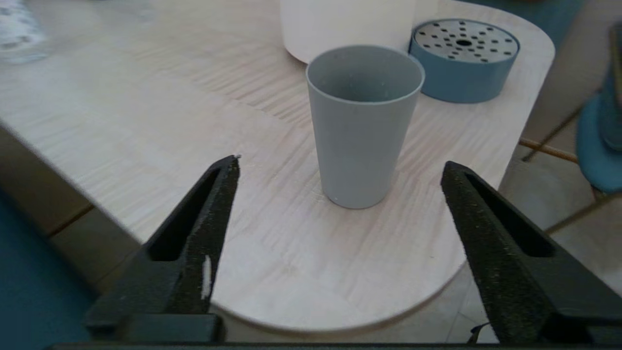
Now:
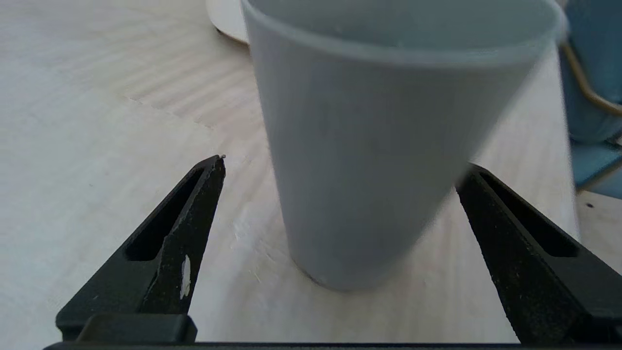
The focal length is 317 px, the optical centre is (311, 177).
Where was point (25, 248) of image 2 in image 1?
[189, 176]
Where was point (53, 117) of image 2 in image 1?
[191, 109]
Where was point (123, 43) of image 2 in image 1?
[226, 60]
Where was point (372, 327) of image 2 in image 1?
[358, 225]
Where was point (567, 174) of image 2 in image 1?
[507, 162]
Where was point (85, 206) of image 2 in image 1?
[215, 158]
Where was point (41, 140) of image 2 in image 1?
[187, 122]
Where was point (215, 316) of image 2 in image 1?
[281, 212]
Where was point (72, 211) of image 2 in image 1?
[209, 160]
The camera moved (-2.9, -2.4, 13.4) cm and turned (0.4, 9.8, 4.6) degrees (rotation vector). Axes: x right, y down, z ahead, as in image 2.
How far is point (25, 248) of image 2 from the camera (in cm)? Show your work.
Same point in image 1: (189, 176)
Lens distortion: small
Without the rotation = (189, 176) rotated by (-0.4, -9.8, -4.6) degrees = (122, 191)
Parallax in x = 122 - 25 = 97 px
Pixels from centre = 122 - 311 = -189 px
Depth = (focal length · move right - pixels from centre · move ahead) / parallax = (317 · (-2.9) - (-189) · 13.4) / 97 = (-919.3 - (-2532.6)) / 97 = 1613.3 / 97 = 16.6 cm
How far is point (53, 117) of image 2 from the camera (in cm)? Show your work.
Same point in image 1: (191, 109)
Lens distortion: small
Without the rotation = (191, 109) rotated by (-0.4, -9.8, -4.6) degrees = (119, 118)
Parallax in x = 119 - 53 = 66 px
Pixels from centre = 119 - 311 = -192 px
Depth = (focal length · move right - pixels from centre · move ahead) / parallax = (317 · (-2.9) - (-192) · 13.4) / 66 = (-919.3 - (-2572.8)) / 66 = 1653.5 / 66 = 25.1 cm
